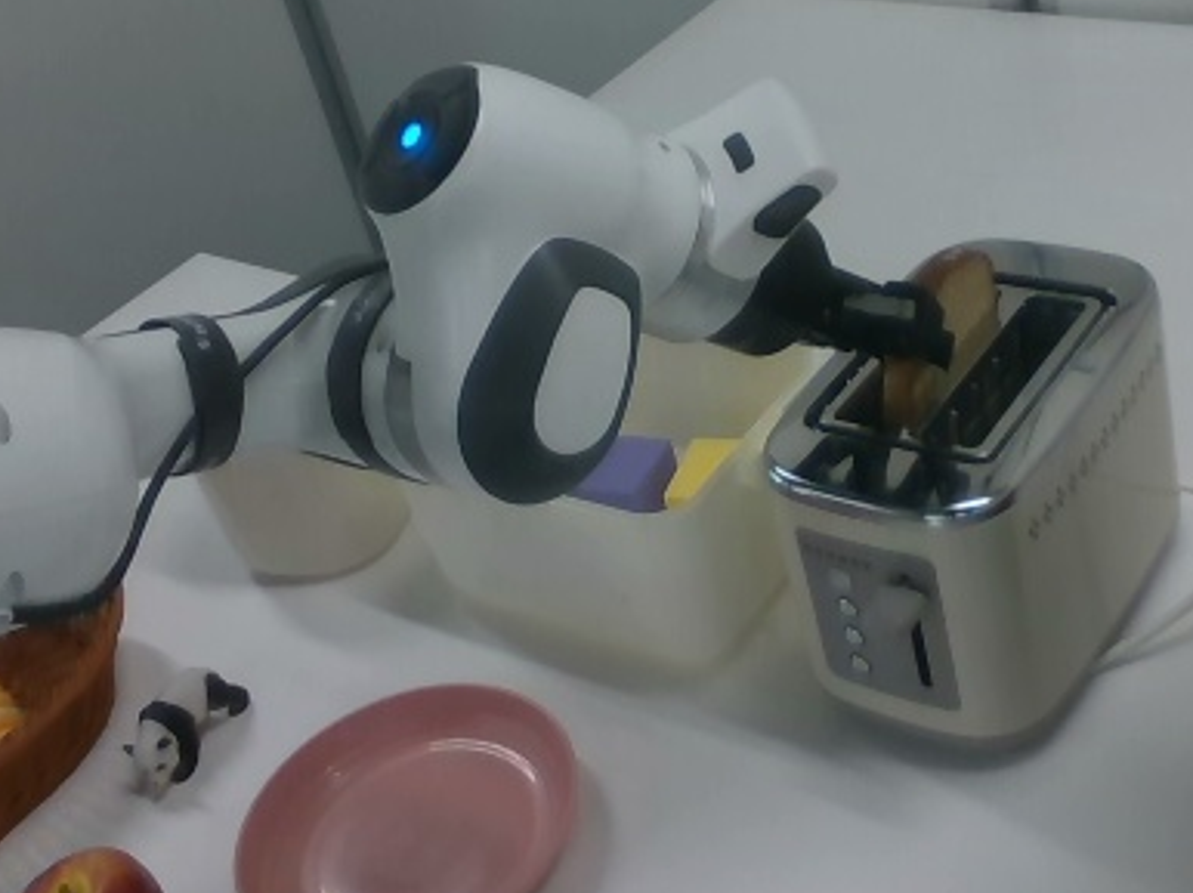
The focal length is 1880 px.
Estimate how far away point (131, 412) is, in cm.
65.8
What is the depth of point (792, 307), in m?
0.889
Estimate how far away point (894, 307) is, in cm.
90.7
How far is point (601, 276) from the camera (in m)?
0.778
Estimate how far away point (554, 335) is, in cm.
75.7
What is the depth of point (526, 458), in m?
0.766
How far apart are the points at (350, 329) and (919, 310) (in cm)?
27.7
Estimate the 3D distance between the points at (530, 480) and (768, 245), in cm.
16.0
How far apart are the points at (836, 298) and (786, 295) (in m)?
0.034
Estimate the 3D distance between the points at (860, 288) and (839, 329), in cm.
3.0
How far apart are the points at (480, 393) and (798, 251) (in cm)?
20.0
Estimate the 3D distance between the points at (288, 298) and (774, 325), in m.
0.226
